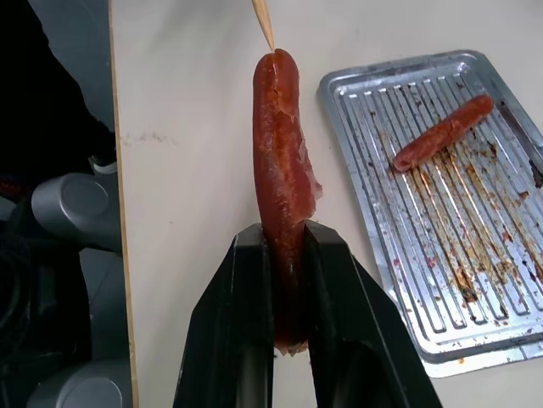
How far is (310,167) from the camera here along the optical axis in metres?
0.098

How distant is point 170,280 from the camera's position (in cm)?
22.9

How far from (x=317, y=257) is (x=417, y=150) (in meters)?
0.191

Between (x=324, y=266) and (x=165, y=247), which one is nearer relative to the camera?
(x=324, y=266)

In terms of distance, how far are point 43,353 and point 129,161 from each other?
19.9 centimetres

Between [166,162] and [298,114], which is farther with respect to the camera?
[166,162]

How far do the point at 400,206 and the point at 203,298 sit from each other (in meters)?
0.198

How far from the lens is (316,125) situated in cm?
27.6

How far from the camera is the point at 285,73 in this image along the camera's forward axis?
0.335 feet

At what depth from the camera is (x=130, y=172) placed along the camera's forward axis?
0.872ft

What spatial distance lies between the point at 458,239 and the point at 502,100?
12.0 centimetres

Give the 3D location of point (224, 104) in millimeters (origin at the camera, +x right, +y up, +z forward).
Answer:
(-38, 88, 298)

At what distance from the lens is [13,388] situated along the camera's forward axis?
0.956 feet

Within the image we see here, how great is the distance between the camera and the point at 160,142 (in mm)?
281

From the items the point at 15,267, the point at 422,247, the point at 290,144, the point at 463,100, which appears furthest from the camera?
the point at 15,267

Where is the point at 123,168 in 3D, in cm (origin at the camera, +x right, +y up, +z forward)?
(-11.5, 2.8, 26.7)

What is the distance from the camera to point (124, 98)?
30.0 cm

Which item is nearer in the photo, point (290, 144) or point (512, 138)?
point (290, 144)

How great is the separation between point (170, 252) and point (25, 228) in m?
0.237

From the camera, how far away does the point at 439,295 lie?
8.24 inches

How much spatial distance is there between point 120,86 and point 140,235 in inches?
5.95

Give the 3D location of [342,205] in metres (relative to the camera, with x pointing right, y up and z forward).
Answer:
(0.056, -0.002, 0.247)

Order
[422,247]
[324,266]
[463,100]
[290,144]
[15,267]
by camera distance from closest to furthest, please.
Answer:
[324,266] → [290,144] → [422,247] → [463,100] → [15,267]
